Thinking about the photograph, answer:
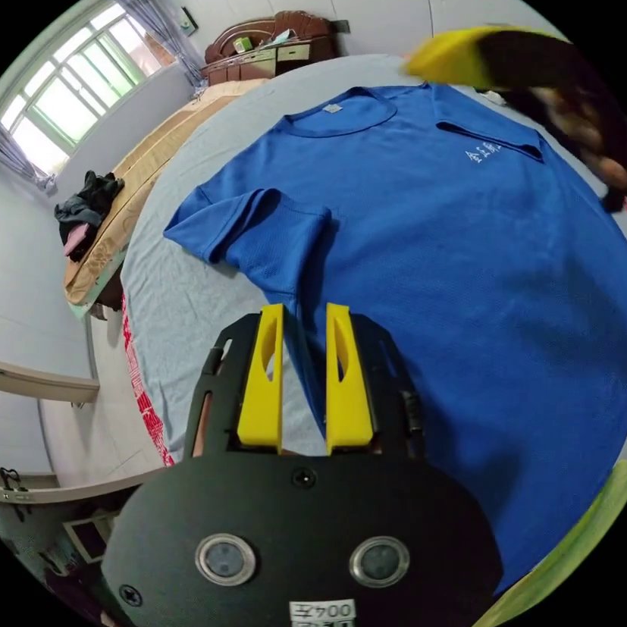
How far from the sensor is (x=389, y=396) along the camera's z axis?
7.4 cm

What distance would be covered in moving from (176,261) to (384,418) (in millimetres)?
304

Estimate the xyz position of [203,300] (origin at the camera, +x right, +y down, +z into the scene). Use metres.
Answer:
(-0.124, -0.015, 0.222)

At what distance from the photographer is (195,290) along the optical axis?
0.229m

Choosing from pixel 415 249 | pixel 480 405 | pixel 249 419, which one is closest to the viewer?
pixel 249 419

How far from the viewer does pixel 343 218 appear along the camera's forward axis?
0.682 feet

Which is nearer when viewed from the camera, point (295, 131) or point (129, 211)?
point (295, 131)

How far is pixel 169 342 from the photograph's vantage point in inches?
8.58

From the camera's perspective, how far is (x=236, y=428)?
0.063 metres

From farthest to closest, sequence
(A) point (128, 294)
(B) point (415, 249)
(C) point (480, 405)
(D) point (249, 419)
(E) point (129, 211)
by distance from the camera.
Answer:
(E) point (129, 211) → (A) point (128, 294) → (B) point (415, 249) → (C) point (480, 405) → (D) point (249, 419)

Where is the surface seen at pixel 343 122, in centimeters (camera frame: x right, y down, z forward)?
(5.3, -30.7, 26.1)

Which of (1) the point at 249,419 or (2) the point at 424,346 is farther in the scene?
(2) the point at 424,346

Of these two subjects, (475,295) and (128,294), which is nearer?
(475,295)

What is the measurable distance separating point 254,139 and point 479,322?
16.90 inches

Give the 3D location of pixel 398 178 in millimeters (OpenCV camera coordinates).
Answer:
(100, -155, 208)

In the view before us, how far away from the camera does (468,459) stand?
4.87 inches

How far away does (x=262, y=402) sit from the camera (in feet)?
0.233

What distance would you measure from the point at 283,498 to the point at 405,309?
0.161 metres

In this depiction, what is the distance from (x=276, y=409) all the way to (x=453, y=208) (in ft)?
0.800

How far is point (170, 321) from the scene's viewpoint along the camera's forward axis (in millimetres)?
226

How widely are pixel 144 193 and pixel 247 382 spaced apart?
158.6 cm

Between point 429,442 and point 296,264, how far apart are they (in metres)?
0.187

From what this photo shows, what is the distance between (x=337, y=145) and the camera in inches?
9.71
